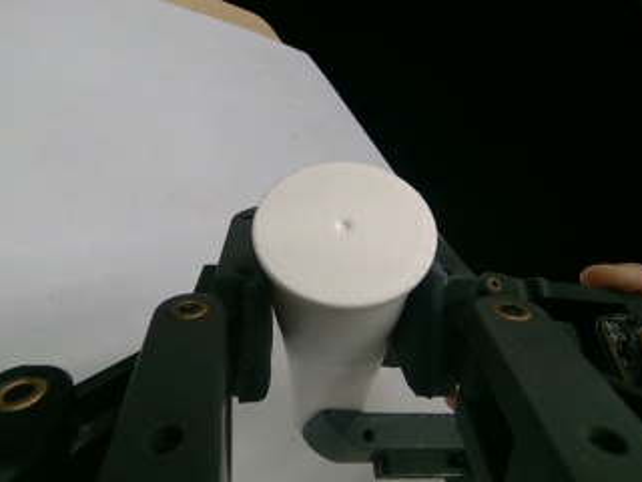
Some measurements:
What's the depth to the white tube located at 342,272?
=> 0.079 metres
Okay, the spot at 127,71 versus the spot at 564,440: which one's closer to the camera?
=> the spot at 564,440
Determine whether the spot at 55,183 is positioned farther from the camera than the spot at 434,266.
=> yes
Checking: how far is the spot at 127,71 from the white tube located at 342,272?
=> 0.299 metres
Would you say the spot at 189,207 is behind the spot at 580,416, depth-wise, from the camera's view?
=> yes
